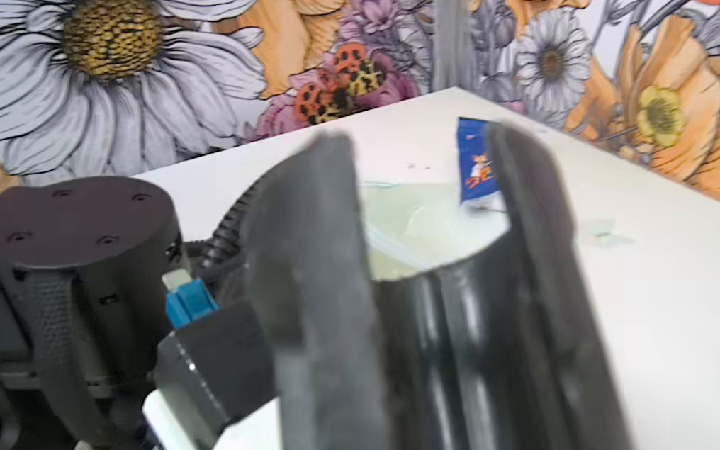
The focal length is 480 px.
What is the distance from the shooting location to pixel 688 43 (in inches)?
17.54

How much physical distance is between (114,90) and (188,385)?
22.27 inches

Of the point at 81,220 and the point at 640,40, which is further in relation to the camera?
the point at 640,40

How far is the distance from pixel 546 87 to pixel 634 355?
0.426 m

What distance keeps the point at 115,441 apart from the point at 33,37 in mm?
487

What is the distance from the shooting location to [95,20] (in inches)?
22.15

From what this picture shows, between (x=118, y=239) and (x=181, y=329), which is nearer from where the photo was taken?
(x=181, y=329)

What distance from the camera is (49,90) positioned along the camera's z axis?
56.8 cm

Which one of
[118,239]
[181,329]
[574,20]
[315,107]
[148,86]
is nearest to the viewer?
[181,329]

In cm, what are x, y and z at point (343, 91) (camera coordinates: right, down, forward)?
(-1.8, -17.6, 72.2)

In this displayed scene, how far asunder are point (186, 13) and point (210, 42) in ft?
0.118

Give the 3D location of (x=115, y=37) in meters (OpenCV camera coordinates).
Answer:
(-0.254, -0.182, 0.576)

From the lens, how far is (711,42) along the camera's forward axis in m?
0.426

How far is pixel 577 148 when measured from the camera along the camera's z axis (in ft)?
1.744

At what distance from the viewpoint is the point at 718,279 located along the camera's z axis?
0.335m

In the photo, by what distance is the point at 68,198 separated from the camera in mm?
204

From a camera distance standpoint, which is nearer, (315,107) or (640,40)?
(640,40)

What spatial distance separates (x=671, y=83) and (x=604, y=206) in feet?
0.525

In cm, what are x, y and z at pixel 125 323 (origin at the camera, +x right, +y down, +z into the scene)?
(-8.3, 3.4, 18.5)

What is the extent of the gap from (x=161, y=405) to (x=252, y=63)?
57.9 cm

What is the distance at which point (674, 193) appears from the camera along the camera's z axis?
437mm

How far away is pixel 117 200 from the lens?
0.202m

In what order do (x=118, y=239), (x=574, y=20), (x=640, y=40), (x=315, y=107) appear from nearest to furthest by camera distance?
(x=118, y=239), (x=640, y=40), (x=574, y=20), (x=315, y=107)
